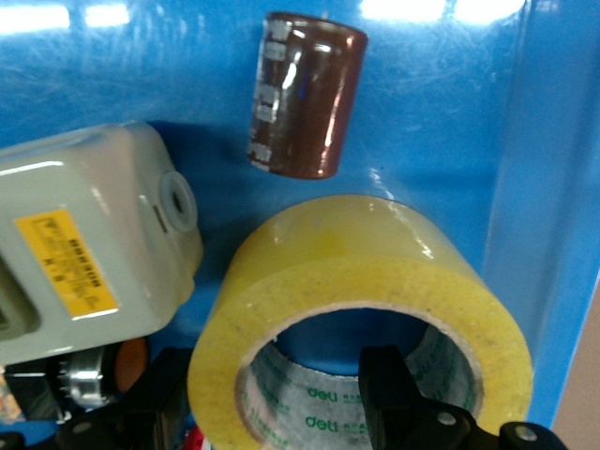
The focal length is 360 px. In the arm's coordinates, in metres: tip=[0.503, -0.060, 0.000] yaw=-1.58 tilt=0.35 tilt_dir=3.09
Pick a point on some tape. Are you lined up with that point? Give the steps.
Tape: at (338, 252)
Going straight down, the gripper lands at: (280, 366)
Offset right in the image ~ 0.021 m
Offset up in the image ~ 0.079 m
Image right, in the arm's axes = (cos(yaw), sin(yaw)) = (cos(-1.58), sin(-1.58)) = (-0.009, -1.000)
Image up, in the arm's axes = (-sin(yaw), cos(yaw)) = (1.000, -0.009)
Move = offset right * image right + offset up * image up = 0.021 * (-0.009, -1.000) + 0.079 * (1.000, -0.009) = (0.079, -0.022) m
New position = tip + move = (0.503, -0.060) + (0.079, -0.022) = (0.582, -0.082) m
Distance to move = sqrt(0.079**2 + (-0.022)**2) = 0.082 m
Lined up (within 0.02 m)? 0.082 >= 0.02, so no
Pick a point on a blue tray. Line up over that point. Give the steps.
Blue tray: at (473, 130)
Going straight down, the gripper lands at: (280, 366)
Offset right in the image ~ 0.073 m
Offset up in the image ~ 0.103 m
Image right, in the arm's axes = (cos(yaw), sin(yaw)) = (cos(-1.58), sin(-1.58)) = (-0.009, -1.000)
Image up, in the arm's axes = (-sin(yaw), cos(yaw)) = (1.000, -0.009)
Move = offset right * image right + offset up * image up = 0.073 * (-0.009, -1.000) + 0.103 * (1.000, -0.009) = (0.102, -0.074) m
New position = tip + move = (0.503, -0.060) + (0.102, -0.074) = (0.605, -0.134) m
Distance to move = sqrt(0.102**2 + (-0.074)**2) = 0.126 m
Lined up before the move (within 0.02 m)? 0.126 >= 0.02, so no
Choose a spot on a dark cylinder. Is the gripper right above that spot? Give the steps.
Dark cylinder: at (311, 55)
Going straight down, the gripper lands at: (280, 366)
Offset right in the image ~ 0.015 m
Offset up in the image ~ 0.127 m
Image right, in the arm's axes = (cos(yaw), sin(yaw)) = (cos(-1.58), sin(-1.58)) = (-0.009, -1.000)
Image up, in the arm's axes = (-sin(yaw), cos(yaw)) = (1.000, -0.009)
Move = offset right * image right + offset up * image up = 0.015 * (-0.009, -1.000) + 0.127 * (1.000, -0.009) = (0.127, -0.016) m
New position = tip + move = (0.503, -0.060) + (0.127, -0.016) = (0.630, -0.076) m
Distance to move = sqrt(0.127**2 + (-0.016)**2) = 0.128 m
Lined up (within 0.02 m)? 0.128 >= 0.02, so no
